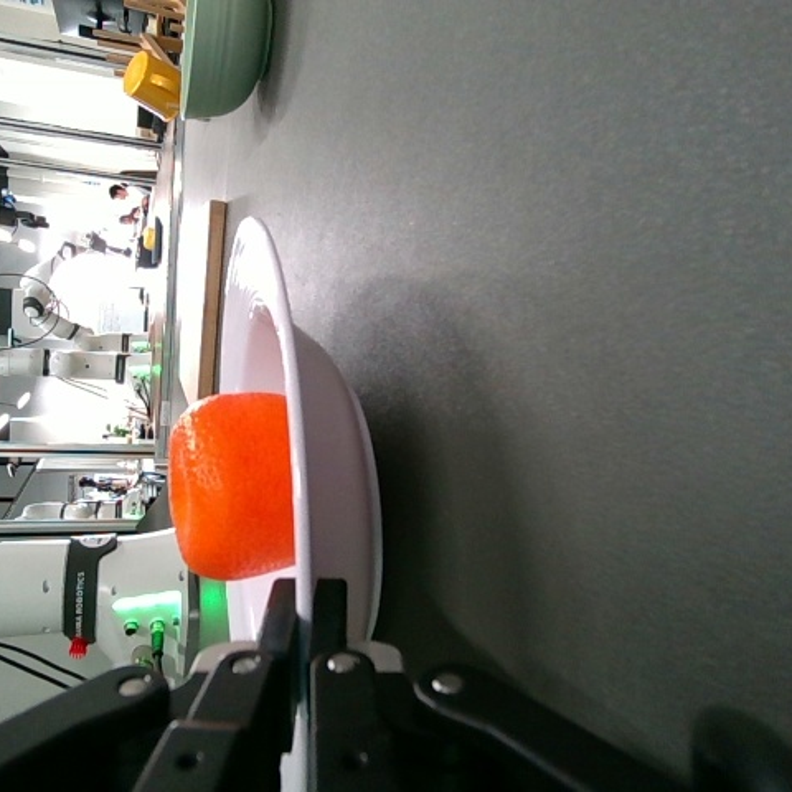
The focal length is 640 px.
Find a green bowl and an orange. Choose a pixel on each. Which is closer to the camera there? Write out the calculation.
Green bowl: at (225, 32), depth: about 43.0 cm
Orange: at (228, 444), depth: about 20.5 cm
Comparison: 20.5 < 43.0
Closer: orange
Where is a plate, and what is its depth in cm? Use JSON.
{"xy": [294, 370], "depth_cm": 15.7}
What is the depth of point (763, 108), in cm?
9.2
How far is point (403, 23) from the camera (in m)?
0.224
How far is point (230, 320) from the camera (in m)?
0.300
